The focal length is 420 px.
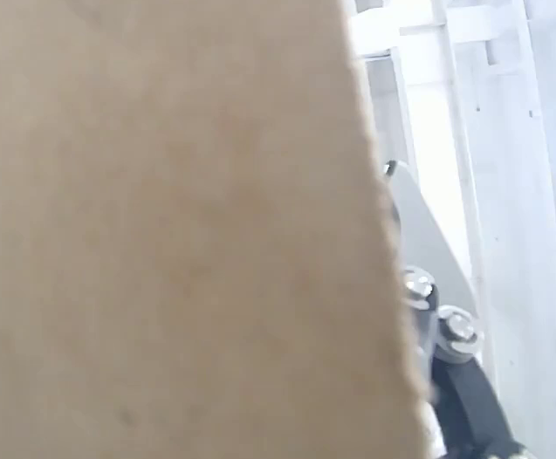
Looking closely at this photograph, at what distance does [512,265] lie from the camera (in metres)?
5.359

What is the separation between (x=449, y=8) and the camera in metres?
4.941

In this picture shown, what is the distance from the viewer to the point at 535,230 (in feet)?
16.698

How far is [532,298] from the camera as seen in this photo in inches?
207.54

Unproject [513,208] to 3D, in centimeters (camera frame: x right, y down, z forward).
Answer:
(252.7, -26.4, 516.9)

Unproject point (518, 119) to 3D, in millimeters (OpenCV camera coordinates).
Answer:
(2525, -1176, 4856)

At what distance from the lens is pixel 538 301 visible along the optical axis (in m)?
5.269

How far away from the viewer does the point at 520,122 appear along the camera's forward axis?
15.883 ft

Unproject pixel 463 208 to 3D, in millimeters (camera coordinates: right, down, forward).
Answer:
(2150, -276, 5541)

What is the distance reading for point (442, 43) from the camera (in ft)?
16.850

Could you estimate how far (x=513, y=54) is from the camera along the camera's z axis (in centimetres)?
467.5

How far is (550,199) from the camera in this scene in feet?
16.022

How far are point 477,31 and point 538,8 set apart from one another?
0.629 metres
